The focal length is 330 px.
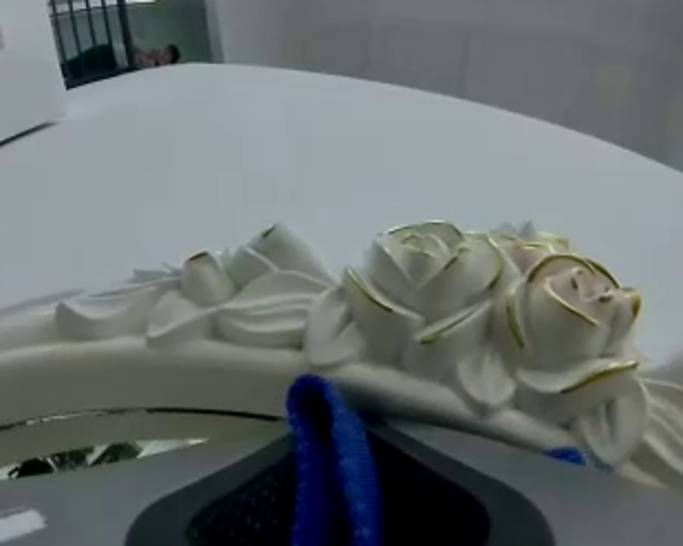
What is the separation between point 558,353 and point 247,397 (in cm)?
9.8

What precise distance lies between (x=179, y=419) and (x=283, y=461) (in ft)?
0.19

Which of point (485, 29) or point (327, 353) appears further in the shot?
point (485, 29)

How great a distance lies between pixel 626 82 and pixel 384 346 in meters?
3.82

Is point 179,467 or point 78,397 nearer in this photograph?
point 179,467

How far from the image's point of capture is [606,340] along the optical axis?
0.08 m

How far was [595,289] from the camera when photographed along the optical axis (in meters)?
0.09

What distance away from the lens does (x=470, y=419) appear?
8.9 cm

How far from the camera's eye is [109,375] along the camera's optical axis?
0.11m

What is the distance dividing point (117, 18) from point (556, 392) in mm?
4383

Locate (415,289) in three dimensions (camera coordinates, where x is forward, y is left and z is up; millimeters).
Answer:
(105, -24, -5)

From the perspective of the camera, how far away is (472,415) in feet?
0.29

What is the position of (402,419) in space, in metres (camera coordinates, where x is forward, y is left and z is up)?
(0.094, -0.018, -0.044)

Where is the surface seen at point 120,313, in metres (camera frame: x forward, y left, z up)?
(0.114, 0.084, -0.016)

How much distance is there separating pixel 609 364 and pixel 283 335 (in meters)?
0.10

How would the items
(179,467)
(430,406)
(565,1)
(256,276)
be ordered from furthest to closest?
(565,1) → (256,276) → (430,406) → (179,467)

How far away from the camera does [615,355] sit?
78 mm

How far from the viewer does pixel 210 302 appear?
114mm

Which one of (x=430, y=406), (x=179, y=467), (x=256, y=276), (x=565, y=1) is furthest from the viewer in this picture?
(x=565, y=1)

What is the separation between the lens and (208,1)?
3.32 meters

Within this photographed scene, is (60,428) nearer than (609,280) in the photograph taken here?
No

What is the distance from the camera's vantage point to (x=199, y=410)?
0.375 feet

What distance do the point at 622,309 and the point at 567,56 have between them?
12.031 ft
